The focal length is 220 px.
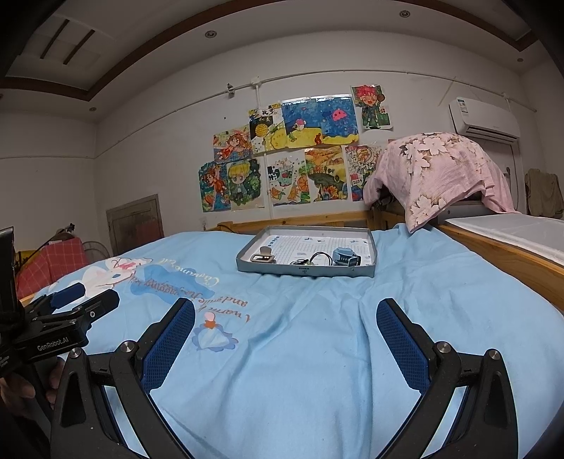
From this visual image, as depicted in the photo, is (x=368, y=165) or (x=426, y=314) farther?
(x=368, y=165)

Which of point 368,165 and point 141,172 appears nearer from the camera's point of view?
point 368,165

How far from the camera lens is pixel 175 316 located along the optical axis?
8.6 centimetres

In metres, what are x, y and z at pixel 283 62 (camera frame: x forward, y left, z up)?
(1.254, 0.004, 1.338)

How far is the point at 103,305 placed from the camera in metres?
0.13

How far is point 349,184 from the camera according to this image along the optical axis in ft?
4.48

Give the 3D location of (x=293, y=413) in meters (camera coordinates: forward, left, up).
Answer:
(0.143, -0.008, -0.151)

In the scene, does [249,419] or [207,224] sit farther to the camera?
[207,224]

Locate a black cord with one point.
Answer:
[317, 260]

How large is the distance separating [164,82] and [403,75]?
2089 mm

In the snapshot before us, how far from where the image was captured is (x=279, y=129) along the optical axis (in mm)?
1376

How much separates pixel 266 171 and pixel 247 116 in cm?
44.9

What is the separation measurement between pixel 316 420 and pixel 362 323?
0.528ft

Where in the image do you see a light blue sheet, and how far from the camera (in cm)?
[300,335], 26.2 cm

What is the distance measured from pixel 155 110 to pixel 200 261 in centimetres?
186.1

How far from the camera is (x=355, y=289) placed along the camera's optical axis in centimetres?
39.4

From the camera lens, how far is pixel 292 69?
125.6 cm

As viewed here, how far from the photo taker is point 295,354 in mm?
226

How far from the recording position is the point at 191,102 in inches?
57.04
